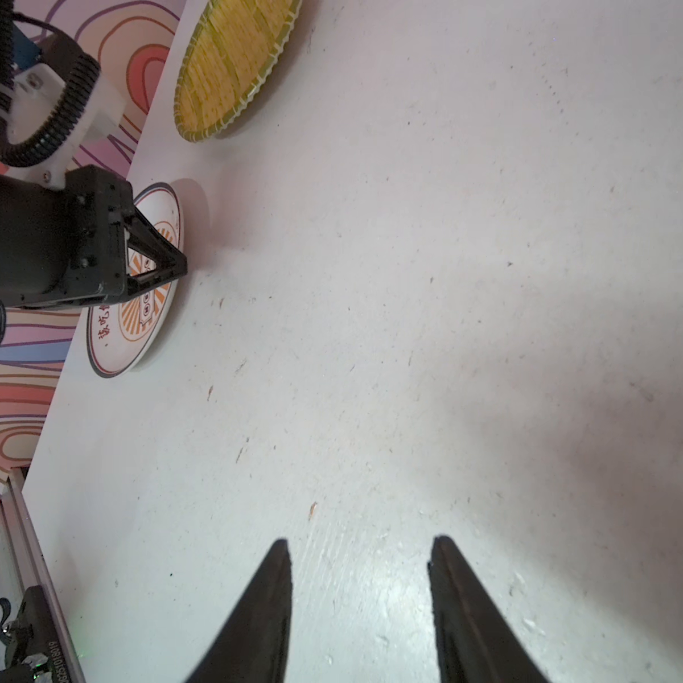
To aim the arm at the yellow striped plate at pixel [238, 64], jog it 115 millimetres to the left and 142 millimetres up.
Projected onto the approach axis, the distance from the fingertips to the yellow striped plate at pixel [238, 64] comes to 346 millimetres.
